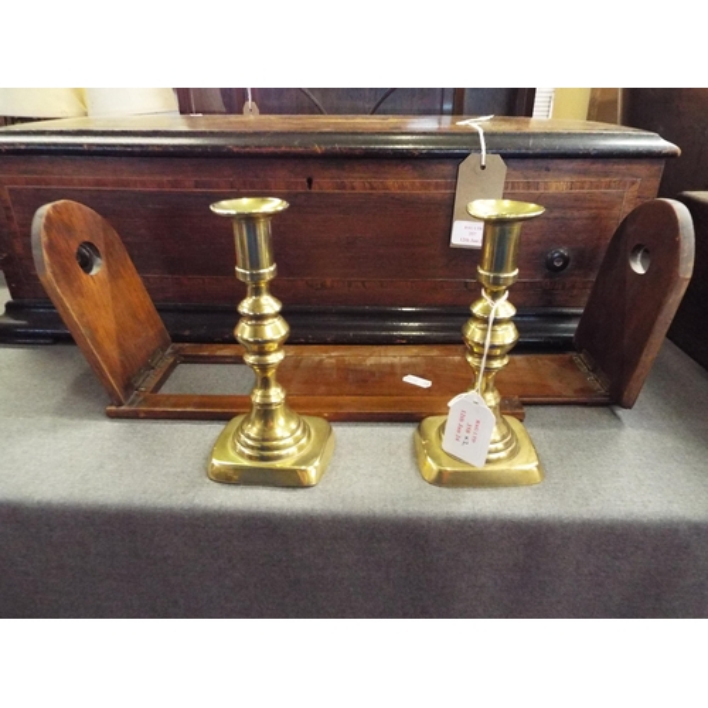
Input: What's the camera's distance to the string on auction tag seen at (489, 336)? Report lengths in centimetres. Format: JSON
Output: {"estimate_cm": 43.4}
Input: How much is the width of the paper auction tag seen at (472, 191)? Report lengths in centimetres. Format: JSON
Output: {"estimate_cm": 3.2}
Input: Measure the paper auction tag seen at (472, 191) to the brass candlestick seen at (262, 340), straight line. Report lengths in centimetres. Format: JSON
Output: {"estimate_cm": 20.6}
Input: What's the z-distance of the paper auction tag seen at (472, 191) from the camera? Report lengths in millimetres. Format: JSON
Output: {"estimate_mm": 552}
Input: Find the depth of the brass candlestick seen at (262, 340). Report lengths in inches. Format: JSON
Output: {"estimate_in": 17.2}
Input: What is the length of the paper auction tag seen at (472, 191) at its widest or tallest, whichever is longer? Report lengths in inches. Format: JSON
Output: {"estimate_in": 2.7}
